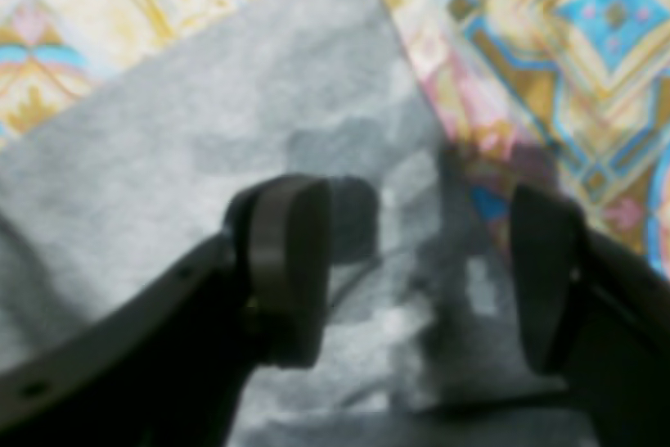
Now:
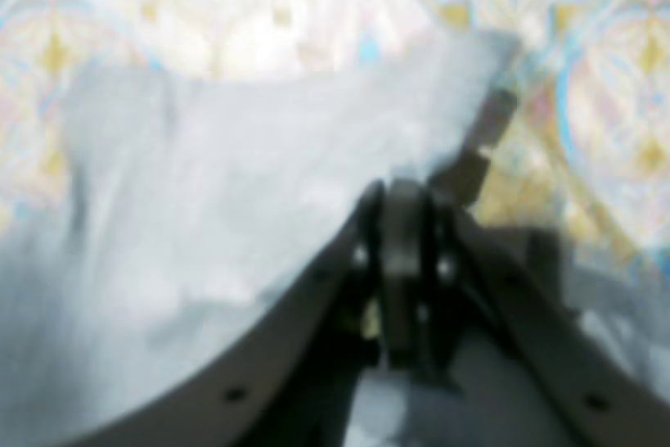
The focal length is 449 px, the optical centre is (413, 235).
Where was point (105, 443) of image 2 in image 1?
on the gripper
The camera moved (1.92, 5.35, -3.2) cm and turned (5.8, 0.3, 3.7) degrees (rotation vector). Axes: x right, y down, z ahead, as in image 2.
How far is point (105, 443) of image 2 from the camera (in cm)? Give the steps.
Same point in image 1: it moves with the camera, so can't triangulate
Depth: about 5.0 cm
